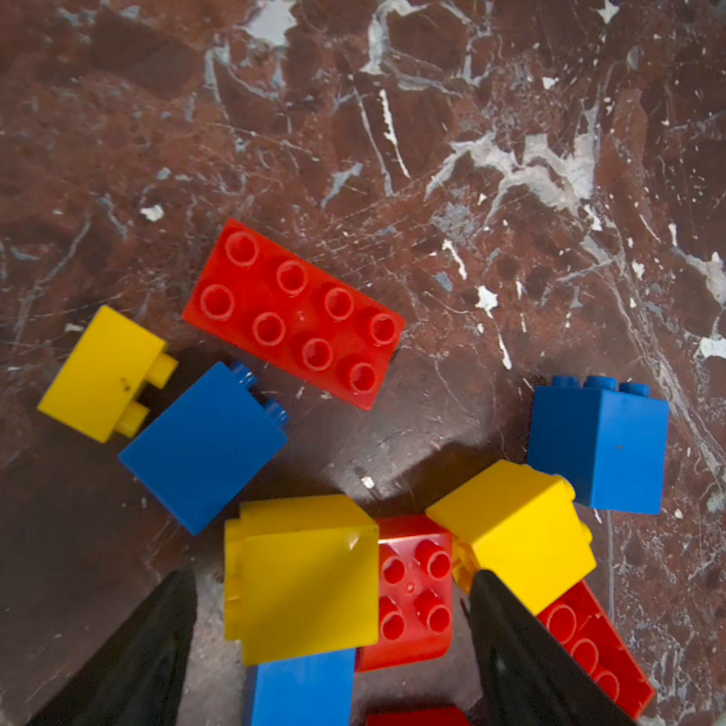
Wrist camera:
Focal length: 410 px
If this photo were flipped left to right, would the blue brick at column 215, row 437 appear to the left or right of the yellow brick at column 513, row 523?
Right.
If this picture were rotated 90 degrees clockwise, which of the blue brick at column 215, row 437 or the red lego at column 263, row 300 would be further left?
The blue brick.
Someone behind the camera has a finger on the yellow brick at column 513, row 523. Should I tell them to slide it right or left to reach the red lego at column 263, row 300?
Left.
